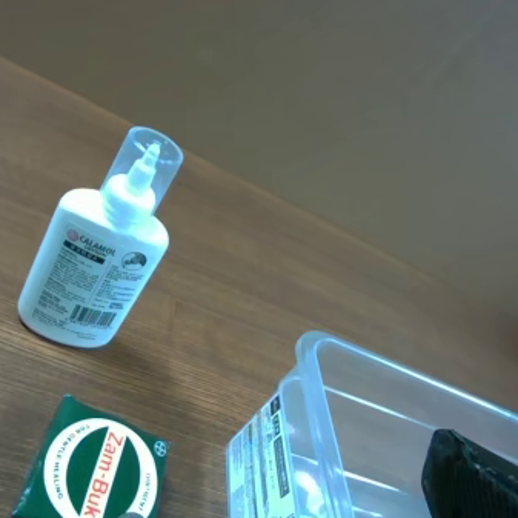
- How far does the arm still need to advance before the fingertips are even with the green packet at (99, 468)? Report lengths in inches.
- It's 3.9 in.
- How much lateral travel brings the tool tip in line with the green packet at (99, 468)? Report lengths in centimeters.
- 4.2 cm left to line up with the green packet at (99, 468).
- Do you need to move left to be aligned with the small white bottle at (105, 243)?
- yep
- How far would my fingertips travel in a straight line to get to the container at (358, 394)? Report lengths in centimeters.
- Estimated at 21.7 cm.
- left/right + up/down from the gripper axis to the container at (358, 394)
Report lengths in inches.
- The sideways and vertical offset from the gripper's axis to the container at (358, 394) is 3.9 in right and 4.5 in down.
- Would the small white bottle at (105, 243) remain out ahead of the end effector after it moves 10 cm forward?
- yep
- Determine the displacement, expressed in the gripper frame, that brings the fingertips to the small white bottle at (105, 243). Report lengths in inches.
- In the gripper's frame, the offset from the fingertips to the small white bottle at (105, 243) is 1.7 in left, 1.0 in down and 6.7 in forward.
